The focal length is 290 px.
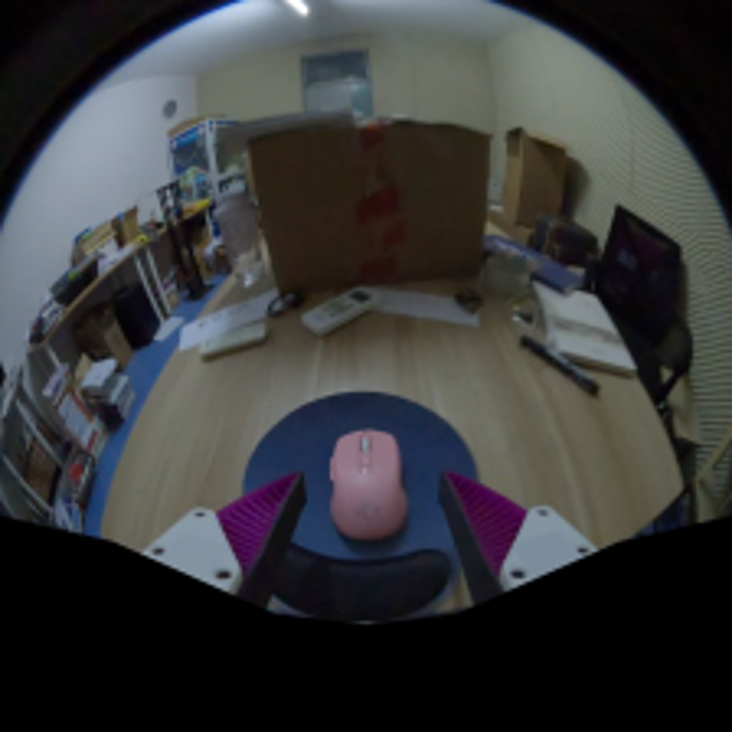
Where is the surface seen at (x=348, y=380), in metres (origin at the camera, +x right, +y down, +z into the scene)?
(-0.023, 0.019, 0.357)

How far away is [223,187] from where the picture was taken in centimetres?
246.9

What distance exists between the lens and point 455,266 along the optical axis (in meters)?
0.53

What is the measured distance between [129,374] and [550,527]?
2158 millimetres

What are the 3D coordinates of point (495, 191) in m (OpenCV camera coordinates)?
(1.578, -2.138, 2.762)

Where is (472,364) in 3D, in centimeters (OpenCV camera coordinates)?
(14.0, -0.1, 36.2)

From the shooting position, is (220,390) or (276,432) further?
(220,390)

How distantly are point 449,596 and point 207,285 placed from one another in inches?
106.95

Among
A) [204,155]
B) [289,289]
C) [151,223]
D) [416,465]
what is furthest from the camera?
[204,155]

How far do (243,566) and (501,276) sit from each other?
1.779ft

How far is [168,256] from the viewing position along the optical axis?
6.636 feet

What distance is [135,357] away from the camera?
61.23 inches

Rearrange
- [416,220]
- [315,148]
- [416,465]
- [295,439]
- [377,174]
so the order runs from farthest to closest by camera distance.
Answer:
[416,220], [377,174], [315,148], [295,439], [416,465]

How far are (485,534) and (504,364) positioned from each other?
31.2 centimetres

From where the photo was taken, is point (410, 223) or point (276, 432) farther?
point (410, 223)

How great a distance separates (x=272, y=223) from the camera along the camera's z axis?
0.43 metres

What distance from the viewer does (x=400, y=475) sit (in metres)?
0.23

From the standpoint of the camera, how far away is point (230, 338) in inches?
16.87

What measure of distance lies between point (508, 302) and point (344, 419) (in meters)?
0.37

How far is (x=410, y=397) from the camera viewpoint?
330mm

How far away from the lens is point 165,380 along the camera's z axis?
381 millimetres

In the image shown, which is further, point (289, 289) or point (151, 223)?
point (151, 223)

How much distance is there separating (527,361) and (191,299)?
255.0cm
